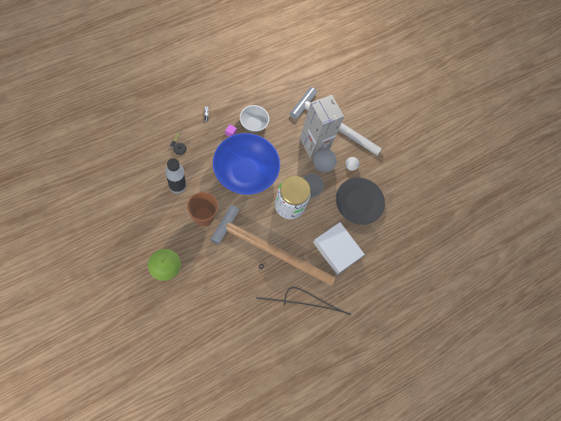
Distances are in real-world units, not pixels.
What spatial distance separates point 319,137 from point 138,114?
52.6 cm

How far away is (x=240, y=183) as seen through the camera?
4.779ft

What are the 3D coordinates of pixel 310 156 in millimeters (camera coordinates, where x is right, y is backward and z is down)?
(86, -1504, -155)

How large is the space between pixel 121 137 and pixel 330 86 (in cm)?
63.6

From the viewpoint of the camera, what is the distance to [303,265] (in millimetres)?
1376

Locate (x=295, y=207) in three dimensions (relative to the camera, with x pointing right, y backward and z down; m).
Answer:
(0.040, -1.347, -0.008)

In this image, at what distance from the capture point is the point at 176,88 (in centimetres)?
154.1

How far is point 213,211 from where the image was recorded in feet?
4.603

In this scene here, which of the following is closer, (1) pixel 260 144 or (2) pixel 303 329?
(2) pixel 303 329

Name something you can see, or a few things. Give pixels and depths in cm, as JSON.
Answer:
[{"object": "hammer", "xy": [343, 129], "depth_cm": 152.9}, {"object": "bottle", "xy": [175, 176], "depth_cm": 133.0}, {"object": "ball", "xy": [325, 160], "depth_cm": 144.3}]

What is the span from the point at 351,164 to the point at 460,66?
1.800 feet

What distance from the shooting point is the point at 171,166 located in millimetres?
1300

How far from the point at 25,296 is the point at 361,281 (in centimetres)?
85.2

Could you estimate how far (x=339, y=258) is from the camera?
138.1 centimetres

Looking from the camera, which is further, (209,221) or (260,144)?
(260,144)

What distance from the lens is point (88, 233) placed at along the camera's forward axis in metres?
1.370

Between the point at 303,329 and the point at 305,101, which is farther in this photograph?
the point at 305,101

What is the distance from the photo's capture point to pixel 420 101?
1618mm
